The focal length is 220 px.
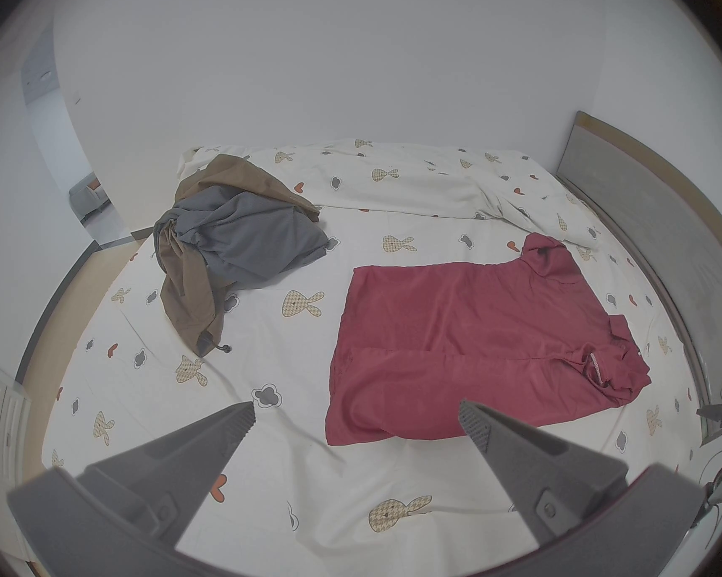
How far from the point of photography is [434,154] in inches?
30.94

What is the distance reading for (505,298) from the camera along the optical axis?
1.284 feet

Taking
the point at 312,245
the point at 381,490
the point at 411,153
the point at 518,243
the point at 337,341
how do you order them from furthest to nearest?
the point at 411,153 > the point at 518,243 > the point at 312,245 > the point at 337,341 > the point at 381,490

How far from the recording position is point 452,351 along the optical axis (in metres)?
0.322

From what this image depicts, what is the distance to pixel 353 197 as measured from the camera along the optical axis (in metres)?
0.641

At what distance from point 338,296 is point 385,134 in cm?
86.4

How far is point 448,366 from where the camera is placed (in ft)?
0.980

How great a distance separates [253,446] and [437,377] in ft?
0.908

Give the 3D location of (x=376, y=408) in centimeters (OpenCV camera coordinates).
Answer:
(2.0, 15.4, 25.7)

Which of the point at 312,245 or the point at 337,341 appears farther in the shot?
the point at 312,245

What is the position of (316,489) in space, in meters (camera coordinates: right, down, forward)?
(-0.053, 0.248, 0.203)

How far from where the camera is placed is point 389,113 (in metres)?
0.808

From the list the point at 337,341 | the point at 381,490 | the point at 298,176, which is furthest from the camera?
the point at 298,176

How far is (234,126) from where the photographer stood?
796 mm

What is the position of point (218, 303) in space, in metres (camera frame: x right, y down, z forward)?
(-0.290, 0.029, 0.392)

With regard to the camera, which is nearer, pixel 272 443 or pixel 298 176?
pixel 272 443

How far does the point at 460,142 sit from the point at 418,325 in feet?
3.267

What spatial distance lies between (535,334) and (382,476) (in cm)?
34.9

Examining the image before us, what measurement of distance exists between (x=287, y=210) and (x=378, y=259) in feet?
0.720

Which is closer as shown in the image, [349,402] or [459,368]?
[349,402]

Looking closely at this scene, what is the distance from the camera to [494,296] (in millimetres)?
394

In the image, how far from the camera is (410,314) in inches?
14.77

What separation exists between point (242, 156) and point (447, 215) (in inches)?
32.72
